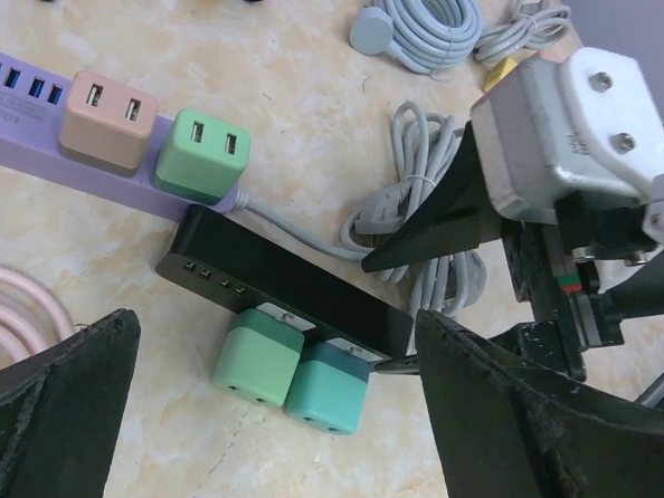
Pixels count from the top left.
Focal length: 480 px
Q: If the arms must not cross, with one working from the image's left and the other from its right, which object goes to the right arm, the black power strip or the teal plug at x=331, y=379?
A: the teal plug
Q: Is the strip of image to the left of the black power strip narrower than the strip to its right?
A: yes
